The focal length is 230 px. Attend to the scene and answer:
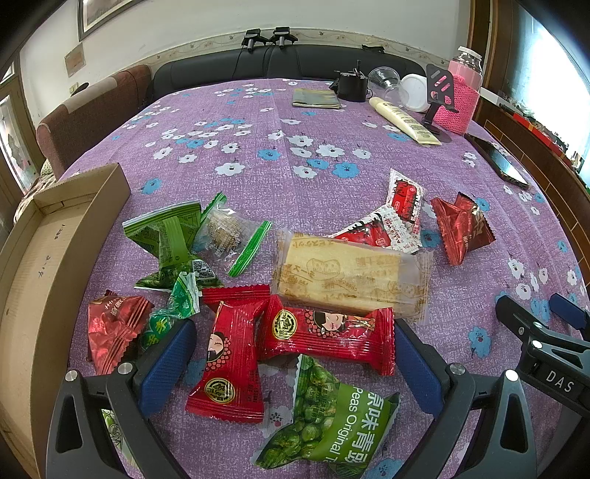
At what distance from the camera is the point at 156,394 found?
6.3 centimetres

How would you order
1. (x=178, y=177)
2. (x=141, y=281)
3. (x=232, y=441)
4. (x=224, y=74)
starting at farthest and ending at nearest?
1. (x=224, y=74)
2. (x=178, y=177)
3. (x=141, y=281)
4. (x=232, y=441)

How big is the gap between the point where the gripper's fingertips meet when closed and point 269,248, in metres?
0.042

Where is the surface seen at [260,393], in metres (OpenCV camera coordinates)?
(-0.013, 0.057, 0.079)

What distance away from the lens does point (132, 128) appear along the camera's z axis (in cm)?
30.9

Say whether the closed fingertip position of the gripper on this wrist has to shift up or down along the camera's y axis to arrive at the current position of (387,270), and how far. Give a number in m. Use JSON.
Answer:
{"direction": "up", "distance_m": 0.026}

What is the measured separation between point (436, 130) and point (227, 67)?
1.272 metres

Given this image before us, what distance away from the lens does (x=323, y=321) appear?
0.097 metres

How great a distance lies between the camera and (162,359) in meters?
0.072

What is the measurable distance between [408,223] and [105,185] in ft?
0.786

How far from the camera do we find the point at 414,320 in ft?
0.369

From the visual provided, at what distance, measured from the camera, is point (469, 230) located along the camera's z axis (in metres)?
0.120

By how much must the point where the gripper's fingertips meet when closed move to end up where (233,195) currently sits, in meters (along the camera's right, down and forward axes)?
(-0.046, -0.082, 0.043)

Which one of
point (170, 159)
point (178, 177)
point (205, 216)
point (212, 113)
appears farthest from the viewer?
point (212, 113)

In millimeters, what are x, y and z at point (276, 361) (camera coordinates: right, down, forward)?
(-8, 53, 102)

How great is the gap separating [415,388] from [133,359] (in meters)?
0.129

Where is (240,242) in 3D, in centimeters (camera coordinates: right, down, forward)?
(-3.1, -0.7, 13.3)

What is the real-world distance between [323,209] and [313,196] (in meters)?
0.016

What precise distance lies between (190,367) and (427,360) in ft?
0.359

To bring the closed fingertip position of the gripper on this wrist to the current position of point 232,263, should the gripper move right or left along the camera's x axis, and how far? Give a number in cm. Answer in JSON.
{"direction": "left", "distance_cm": 3.5}

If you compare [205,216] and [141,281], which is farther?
[205,216]

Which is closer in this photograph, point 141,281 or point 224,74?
point 141,281

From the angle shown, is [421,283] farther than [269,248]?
No

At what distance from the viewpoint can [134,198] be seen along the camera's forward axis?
17.9 cm

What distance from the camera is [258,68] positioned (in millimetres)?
967

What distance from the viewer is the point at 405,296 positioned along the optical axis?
112 mm
